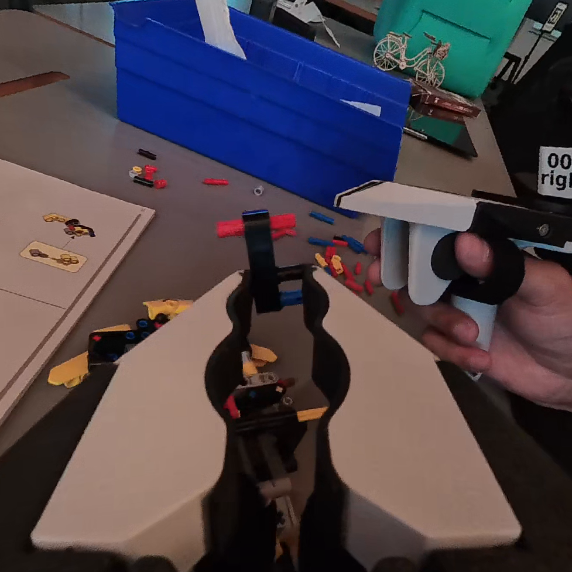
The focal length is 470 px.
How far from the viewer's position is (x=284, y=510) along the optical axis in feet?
0.650

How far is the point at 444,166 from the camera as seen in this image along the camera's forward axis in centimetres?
73.8

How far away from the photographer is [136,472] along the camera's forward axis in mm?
70

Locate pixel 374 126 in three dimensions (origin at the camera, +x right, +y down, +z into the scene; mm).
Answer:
(77, -137, 423)

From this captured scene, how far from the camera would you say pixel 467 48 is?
4.000 ft

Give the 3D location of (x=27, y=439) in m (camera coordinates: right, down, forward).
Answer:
(-0.043, 0.026, 0.076)

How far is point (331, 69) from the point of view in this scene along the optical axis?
60.2 centimetres

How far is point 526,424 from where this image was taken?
1.012ft

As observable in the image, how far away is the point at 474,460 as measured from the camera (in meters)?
0.073

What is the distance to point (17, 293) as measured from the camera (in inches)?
10.47

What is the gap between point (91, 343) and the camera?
0.232m

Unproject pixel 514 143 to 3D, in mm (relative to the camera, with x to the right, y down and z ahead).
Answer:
(601, -369, 1275)
